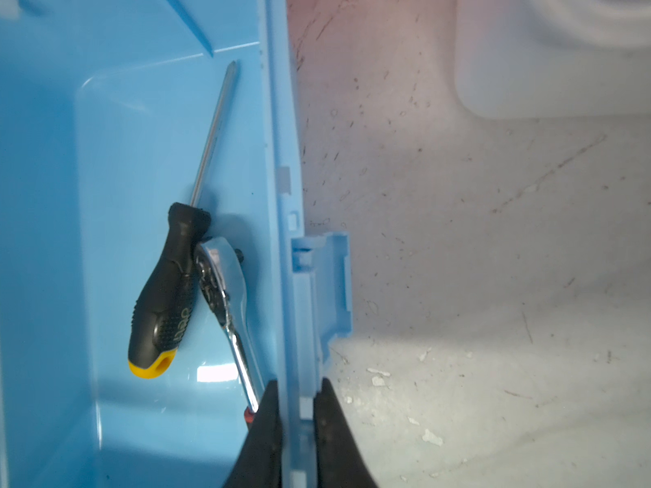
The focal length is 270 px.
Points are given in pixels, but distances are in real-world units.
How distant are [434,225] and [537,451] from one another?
11.2 cm

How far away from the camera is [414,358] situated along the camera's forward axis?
0.148m

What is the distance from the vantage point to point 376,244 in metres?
0.148

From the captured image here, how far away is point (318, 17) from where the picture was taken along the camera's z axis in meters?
0.146

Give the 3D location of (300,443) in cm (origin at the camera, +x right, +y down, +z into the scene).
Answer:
(-0.7, 5.0, 7.4)

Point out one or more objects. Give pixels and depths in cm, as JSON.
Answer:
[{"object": "blue toolbox", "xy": [37, 211], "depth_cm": 13.3}]

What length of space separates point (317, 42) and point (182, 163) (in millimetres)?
97

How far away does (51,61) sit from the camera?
0.426 ft

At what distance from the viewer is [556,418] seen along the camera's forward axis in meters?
0.143

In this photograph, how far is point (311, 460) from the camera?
0.074m

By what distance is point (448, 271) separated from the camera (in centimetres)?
14.5

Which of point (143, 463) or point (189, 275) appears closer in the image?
point (189, 275)

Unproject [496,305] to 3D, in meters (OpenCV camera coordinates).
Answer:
(0.082, 0.028, 0.144)

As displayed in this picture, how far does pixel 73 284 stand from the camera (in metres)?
0.149

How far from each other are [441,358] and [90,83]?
0.246 m

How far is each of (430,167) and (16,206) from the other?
0.213 meters
